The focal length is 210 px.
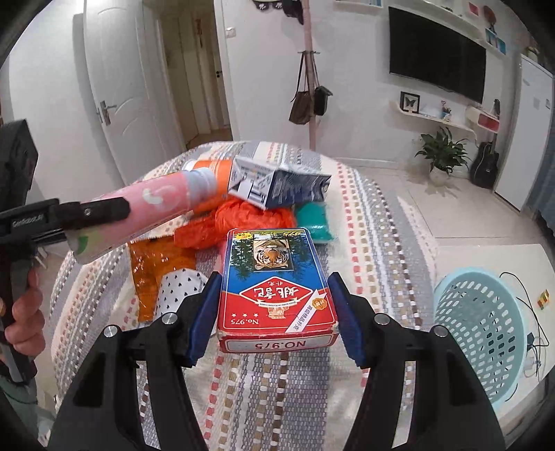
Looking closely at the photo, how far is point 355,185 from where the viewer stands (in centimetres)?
30.2

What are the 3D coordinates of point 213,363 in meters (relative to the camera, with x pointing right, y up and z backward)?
(-0.056, -0.121, -0.153)

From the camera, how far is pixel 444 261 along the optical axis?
0.571 meters

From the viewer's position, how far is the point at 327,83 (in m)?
1.373

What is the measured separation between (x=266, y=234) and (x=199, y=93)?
3417 mm

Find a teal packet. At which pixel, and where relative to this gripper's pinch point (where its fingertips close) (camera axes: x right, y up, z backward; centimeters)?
(314, 222), offset (3.8, 4.0, -10.0)

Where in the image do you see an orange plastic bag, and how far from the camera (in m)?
(243,222), 0.193 m

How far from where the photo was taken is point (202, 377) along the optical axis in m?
0.143

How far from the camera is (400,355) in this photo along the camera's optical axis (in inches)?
2.09

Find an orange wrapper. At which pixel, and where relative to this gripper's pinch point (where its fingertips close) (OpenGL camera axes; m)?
(156, 271), offset (-0.137, -0.014, -0.079)

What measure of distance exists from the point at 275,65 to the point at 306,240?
1716mm

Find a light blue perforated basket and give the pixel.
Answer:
(482, 323)

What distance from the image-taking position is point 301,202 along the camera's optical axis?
241 millimetres

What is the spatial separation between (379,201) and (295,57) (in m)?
1.587

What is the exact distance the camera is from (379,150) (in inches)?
66.18

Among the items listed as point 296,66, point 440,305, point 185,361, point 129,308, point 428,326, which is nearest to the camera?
point 185,361

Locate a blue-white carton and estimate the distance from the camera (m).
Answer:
(281, 184), 0.197 m

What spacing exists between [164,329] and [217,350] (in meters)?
0.120

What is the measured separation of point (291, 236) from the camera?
15.1 cm

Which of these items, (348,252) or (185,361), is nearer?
(185,361)

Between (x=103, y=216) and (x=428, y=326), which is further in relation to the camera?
(x=428, y=326)

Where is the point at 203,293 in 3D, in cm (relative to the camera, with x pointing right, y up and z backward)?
(-3.6, -3.3, -9.5)

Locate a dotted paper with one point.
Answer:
(180, 291)
